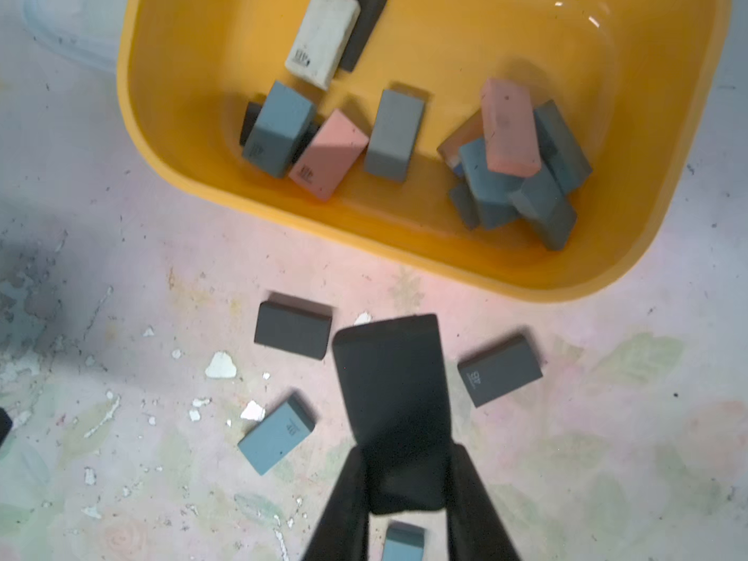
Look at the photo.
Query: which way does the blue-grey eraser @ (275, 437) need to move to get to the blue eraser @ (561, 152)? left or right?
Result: right
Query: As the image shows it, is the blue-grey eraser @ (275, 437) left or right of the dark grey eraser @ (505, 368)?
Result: left
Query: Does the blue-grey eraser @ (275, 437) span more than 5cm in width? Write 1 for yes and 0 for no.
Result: 0
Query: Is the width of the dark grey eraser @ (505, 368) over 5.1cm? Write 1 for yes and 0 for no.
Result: 0
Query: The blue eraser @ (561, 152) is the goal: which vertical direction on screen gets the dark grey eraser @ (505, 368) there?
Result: up
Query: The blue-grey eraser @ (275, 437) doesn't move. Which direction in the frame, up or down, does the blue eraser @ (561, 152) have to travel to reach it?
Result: down
